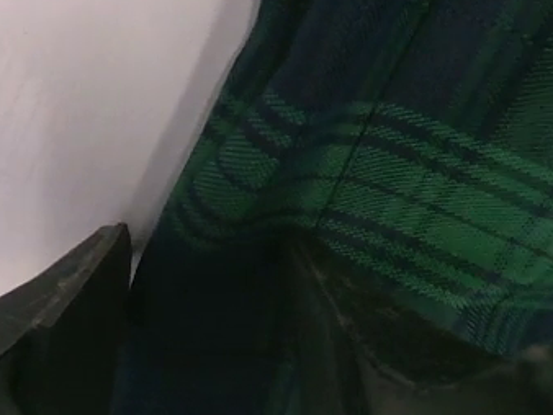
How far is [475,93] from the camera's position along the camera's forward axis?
0.415 ft

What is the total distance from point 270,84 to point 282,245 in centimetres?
3.3

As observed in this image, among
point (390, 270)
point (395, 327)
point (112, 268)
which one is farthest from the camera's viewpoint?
point (390, 270)

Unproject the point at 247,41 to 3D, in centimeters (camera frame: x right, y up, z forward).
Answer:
(-0.6, 3.2, 12.3)

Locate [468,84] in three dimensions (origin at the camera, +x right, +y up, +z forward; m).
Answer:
(0.037, 0.024, 0.126)

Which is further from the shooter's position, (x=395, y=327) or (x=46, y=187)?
(x=46, y=187)

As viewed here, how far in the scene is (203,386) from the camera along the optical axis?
0.512 feet

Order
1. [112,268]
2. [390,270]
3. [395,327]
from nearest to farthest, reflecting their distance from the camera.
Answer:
[395,327], [112,268], [390,270]

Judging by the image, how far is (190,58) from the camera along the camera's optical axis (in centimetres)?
12.8

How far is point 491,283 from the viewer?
148mm

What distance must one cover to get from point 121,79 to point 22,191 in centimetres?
3.5

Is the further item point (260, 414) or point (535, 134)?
point (260, 414)

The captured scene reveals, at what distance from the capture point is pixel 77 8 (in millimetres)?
120

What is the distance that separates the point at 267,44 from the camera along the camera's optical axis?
0.396 feet

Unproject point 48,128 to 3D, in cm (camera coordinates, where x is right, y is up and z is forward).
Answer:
(-4.8, 1.7, 13.2)

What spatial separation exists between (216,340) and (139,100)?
60 millimetres

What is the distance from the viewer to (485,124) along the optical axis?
0.425 feet

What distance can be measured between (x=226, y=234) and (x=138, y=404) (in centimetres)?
5.0

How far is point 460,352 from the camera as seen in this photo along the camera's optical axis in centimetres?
7.8

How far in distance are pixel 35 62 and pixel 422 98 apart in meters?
0.08

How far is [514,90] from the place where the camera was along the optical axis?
12.6 centimetres

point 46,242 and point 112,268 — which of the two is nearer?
point 112,268

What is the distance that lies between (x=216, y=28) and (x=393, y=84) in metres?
0.04
